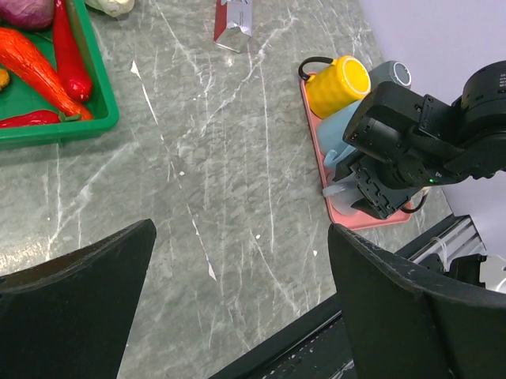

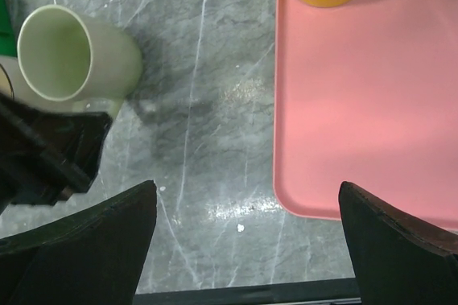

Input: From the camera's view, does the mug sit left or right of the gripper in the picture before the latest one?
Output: right
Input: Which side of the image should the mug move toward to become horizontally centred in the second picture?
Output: right
